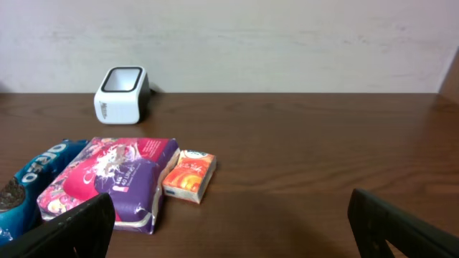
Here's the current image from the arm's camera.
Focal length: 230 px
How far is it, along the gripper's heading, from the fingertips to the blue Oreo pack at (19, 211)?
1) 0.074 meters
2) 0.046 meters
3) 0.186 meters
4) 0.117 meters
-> 4) 0.117 meters
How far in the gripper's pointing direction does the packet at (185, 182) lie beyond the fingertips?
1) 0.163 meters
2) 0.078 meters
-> 1) 0.163 meters
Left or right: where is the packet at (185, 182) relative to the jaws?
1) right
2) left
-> 2) left
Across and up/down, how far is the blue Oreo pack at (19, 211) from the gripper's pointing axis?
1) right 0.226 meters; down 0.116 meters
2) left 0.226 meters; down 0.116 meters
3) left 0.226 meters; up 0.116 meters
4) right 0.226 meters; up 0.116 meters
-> 2) left 0.226 meters; down 0.116 meters
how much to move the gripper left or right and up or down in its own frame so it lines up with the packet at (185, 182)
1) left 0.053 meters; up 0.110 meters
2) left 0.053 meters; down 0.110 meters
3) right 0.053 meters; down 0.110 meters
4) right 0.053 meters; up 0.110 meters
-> 2) left 0.053 meters; down 0.110 meters
